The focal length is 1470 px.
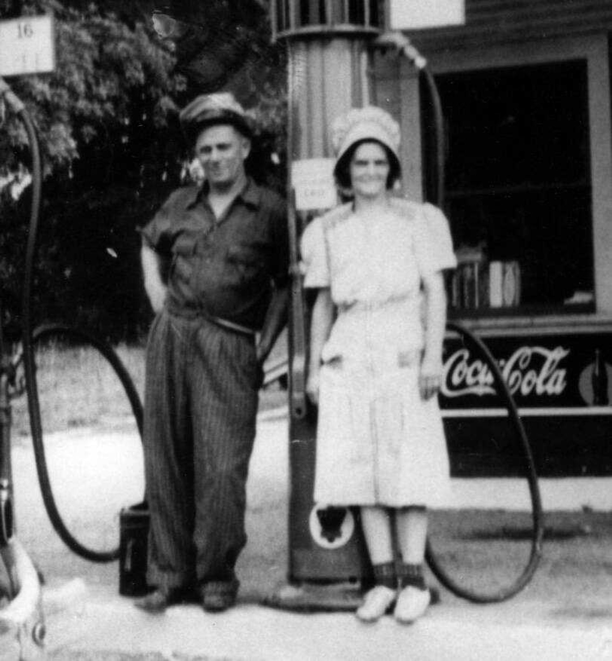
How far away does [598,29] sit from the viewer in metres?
8.16

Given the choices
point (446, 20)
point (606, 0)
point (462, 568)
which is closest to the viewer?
point (446, 20)

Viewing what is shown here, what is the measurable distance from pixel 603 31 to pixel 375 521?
13.0 feet

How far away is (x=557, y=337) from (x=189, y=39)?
2.79m

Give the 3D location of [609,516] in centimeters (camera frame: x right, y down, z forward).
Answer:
(170, 104, 824)

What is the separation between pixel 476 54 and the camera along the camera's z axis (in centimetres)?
842

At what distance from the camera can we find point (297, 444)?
18.5ft

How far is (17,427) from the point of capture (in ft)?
44.8

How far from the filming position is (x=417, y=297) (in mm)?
5332

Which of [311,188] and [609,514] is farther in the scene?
[609,514]

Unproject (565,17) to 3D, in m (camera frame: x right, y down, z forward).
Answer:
(1.44, -1.74, 8.17)

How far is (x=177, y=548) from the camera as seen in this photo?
5625 millimetres

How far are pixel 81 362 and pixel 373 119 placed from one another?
12.4 feet

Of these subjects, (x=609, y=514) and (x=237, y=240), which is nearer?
(x=237, y=240)

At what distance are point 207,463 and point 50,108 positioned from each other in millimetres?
9542

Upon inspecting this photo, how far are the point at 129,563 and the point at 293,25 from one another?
2228 mm

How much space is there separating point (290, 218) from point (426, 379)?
0.82 metres

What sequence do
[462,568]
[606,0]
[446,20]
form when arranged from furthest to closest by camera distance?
[606,0]
[462,568]
[446,20]

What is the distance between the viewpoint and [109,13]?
14.2 meters

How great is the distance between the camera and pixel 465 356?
8.45 metres

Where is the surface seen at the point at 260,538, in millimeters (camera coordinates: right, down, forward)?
(-243, 1102, 7801)

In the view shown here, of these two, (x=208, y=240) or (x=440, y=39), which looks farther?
(x=440, y=39)

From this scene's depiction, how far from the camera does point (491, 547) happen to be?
726 cm
